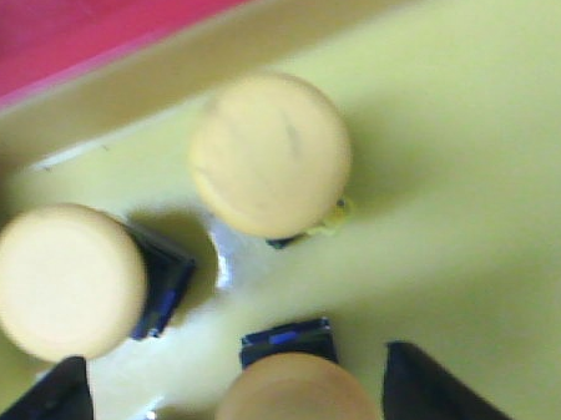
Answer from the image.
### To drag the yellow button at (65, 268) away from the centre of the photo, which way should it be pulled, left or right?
Left.

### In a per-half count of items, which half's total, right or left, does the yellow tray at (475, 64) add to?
Right.

